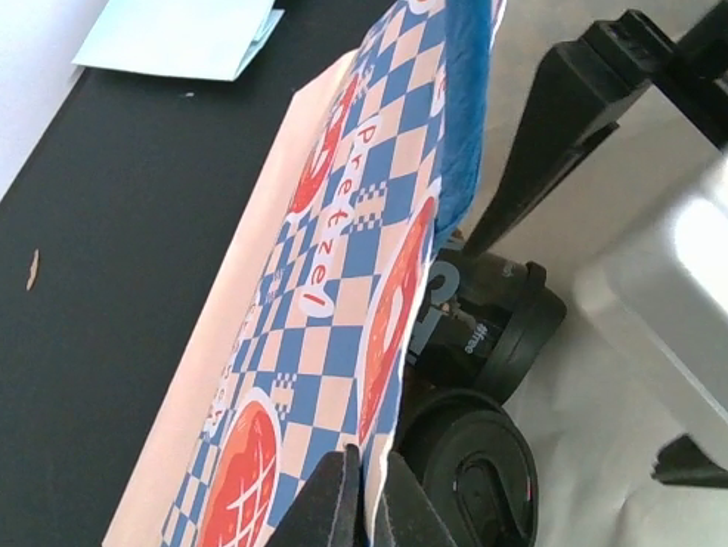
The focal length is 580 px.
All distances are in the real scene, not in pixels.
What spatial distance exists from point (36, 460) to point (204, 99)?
1.127 ft

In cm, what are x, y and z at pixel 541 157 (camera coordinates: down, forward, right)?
(-3.0, 15.1, 4.6)

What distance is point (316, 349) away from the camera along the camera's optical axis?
0.138 metres

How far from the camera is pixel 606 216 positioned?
38.4 centimetres

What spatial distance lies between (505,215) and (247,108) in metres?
0.410

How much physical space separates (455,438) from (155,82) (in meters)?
0.493

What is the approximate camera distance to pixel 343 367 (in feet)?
0.408

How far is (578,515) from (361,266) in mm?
262

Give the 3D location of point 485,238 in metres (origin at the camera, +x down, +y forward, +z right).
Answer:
(-0.011, 0.183, 0.038)

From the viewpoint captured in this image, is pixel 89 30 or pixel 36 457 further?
pixel 89 30

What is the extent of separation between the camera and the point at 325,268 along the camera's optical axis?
153mm

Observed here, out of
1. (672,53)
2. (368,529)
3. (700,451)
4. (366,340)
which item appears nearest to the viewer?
(368,529)

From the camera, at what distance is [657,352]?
8.3 cm

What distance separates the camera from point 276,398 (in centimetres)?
14.6

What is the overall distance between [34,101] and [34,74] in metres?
0.027

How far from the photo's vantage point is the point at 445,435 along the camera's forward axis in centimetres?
24.7

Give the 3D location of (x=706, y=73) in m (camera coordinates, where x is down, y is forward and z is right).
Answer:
(-0.045, 0.129, 0.076)

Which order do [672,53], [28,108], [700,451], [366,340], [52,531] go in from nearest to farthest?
[366,340]
[672,53]
[700,451]
[52,531]
[28,108]

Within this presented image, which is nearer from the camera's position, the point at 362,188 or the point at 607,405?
the point at 362,188

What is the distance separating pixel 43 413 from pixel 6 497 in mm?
65

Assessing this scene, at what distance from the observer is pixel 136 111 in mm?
571

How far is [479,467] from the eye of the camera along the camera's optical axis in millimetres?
252

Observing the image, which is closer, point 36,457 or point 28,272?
point 36,457
